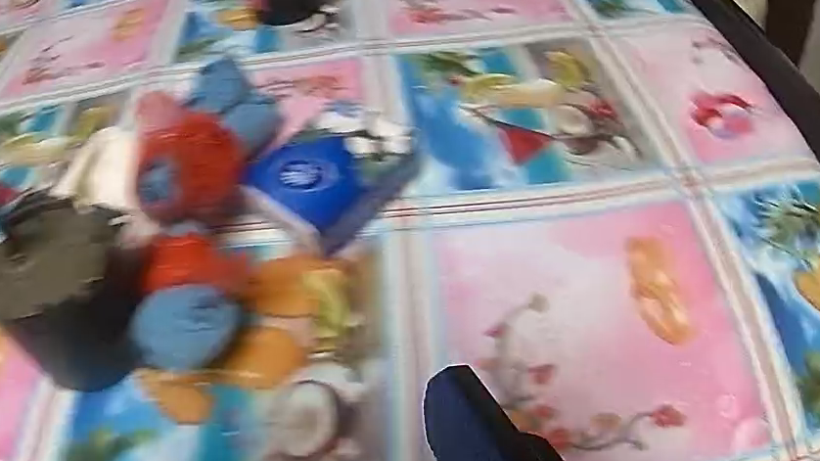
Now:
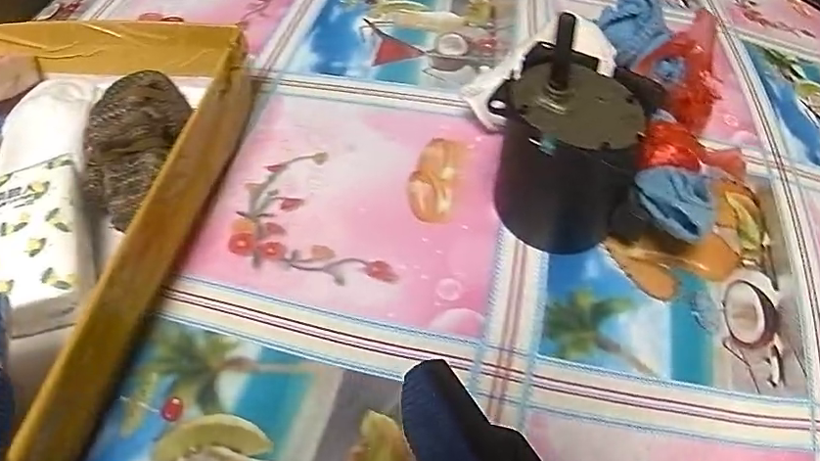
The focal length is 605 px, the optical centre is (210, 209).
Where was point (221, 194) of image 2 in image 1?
out of view
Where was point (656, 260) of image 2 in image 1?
[191, 380]
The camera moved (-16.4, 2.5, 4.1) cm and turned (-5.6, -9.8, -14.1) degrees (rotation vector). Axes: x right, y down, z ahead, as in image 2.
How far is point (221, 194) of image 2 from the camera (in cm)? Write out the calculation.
Match in image 1: out of view, so can't triangulate
Depth: about 27.6 cm
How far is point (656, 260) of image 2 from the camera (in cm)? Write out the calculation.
Match in image 1: (191, 380)
Lens distortion: too large to triangulate
Depth: about 19.8 cm
